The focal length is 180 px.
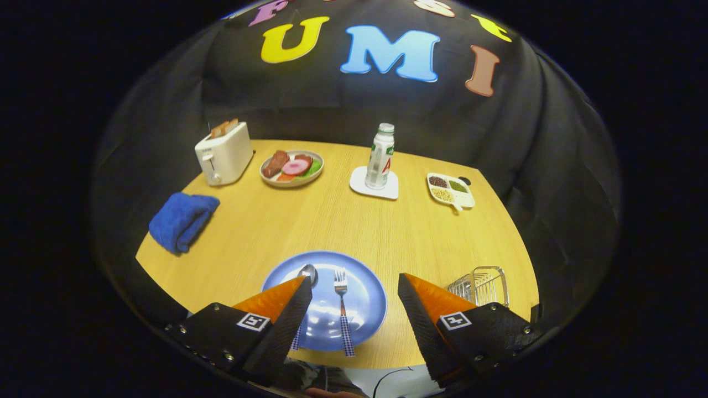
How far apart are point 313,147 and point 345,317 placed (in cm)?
68.1

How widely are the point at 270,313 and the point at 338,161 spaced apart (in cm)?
60.4

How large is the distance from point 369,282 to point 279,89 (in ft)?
2.65

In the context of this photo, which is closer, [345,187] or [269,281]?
[269,281]

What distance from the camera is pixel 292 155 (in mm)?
579

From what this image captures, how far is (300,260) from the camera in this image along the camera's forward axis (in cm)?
28.8

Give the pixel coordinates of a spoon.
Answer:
(308, 273)

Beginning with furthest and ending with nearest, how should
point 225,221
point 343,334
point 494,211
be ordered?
point 494,211 > point 225,221 > point 343,334

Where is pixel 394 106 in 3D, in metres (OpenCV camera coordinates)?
(0.138, -0.427, 0.571)

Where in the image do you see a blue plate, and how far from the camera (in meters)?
(362,287), 0.269 meters

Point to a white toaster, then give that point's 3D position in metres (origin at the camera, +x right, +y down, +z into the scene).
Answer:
(224, 153), at (-0.363, -0.166, 0.378)

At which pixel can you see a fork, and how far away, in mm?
(342,309), 233 mm

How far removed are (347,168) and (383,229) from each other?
299 mm

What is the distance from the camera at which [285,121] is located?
654 mm

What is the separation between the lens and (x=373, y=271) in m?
0.31

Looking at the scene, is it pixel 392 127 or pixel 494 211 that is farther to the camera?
pixel 494 211

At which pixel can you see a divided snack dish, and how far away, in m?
[450,190], 0.532 m

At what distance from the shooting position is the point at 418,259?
1.096 ft

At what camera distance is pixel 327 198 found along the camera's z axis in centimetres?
45.9

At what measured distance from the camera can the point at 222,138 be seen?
1.204 feet

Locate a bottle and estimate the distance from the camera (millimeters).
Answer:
(381, 158), 437 millimeters

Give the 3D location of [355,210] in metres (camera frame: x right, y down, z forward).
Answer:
(-0.006, 0.011, 0.433)

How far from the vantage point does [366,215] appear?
42.2cm
